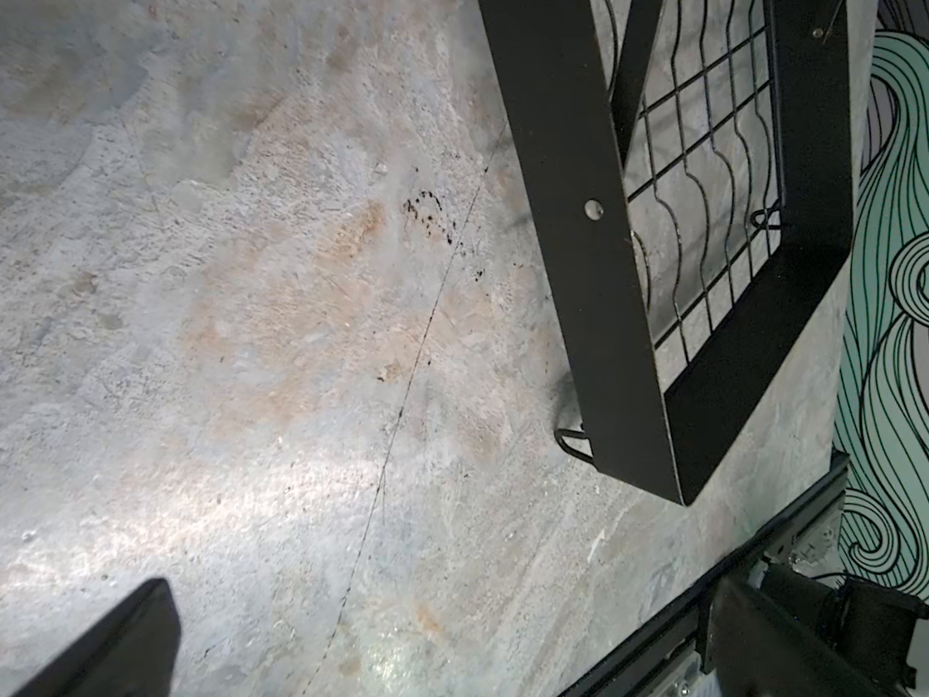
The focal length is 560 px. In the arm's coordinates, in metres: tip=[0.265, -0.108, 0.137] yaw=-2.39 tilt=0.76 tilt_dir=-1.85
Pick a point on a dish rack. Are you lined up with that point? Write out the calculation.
Dish rack: at (560, 118)
Where the gripper would land, going straight down: (212, 406)
Error right in the image ≈ 0.121 m
Error up in the image ≈ 0.096 m
Image right, in the arm's axes = (cos(yaw), sin(yaw)) = (cos(-2.39), sin(-2.39)) = (-0.731, -0.683)
Image up, in the arm's axes = (-sin(yaw), cos(yaw)) = (0.683, -0.731)
Move = error right × image right + error up × image up = 0.121 × (-0.731, -0.683) + 0.096 × (0.683, -0.731) = (-0.023, -0.153) m
Goal = tip + move = (0.265, -0.108) + (-0.023, -0.153) = (0.242, -0.261) m
Length of the move = √((-0.023)² + (-0.153)²) = 0.155 m
Lined up (within 0.02 m)? 0.155 ≥ 0.02, so no
